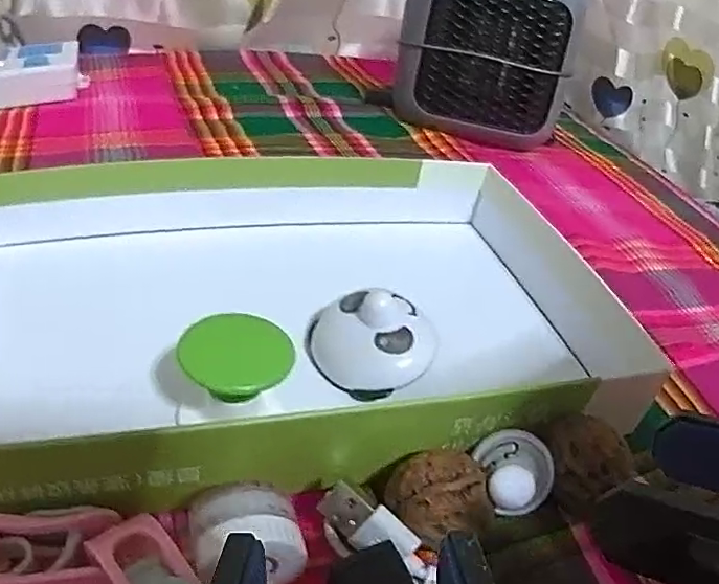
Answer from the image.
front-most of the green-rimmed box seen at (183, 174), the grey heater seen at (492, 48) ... green-rimmed box
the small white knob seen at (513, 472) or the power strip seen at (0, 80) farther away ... power strip
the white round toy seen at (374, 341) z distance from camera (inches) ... 8.3
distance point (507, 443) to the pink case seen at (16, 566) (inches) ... 5.6
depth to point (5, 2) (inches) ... 17.0
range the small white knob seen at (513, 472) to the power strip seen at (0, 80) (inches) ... 15.8
